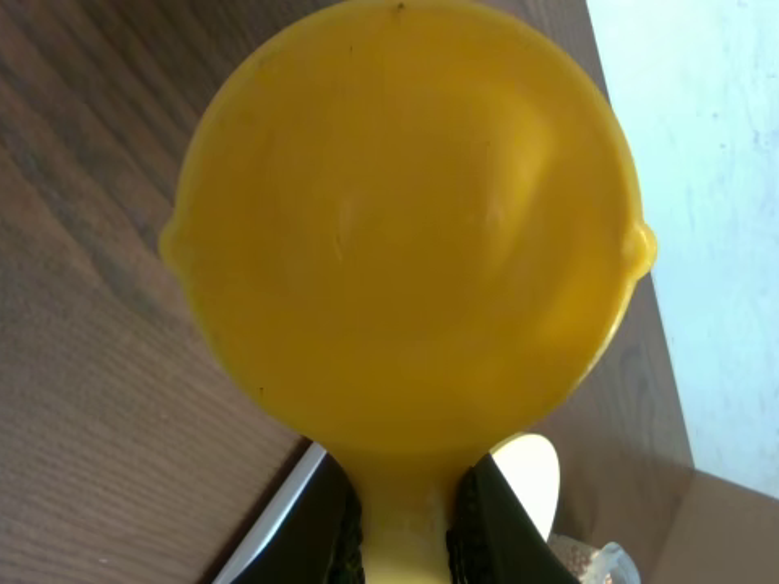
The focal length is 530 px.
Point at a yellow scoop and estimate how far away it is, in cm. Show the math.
Pixel: (408, 244)
Endpoints: (279, 418), (535, 33)
Apparent size = √((535 - 279)² + (418 - 33)²) = 462 px
Real size ≈ 6.9 cm
Depth = focal length × real size / apparent size = 530 × 6.9 / 462 = 7.9 cm
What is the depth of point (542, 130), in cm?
7.8
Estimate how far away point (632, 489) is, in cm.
71.0
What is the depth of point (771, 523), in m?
0.862
